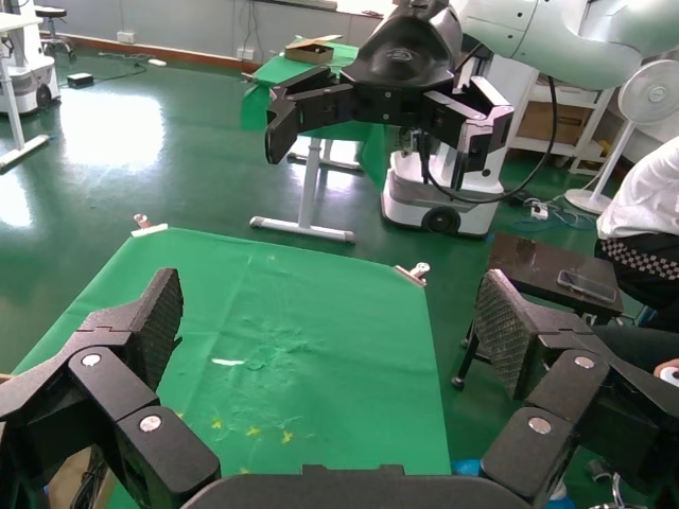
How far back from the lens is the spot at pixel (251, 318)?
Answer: About 0.717 m
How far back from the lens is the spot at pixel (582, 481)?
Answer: About 1.293 m
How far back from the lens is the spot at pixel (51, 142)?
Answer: About 2.554 m
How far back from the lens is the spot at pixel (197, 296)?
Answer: About 0.738 m
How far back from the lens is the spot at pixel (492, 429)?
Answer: About 1.453 m
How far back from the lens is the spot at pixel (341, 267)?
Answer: About 0.871 m
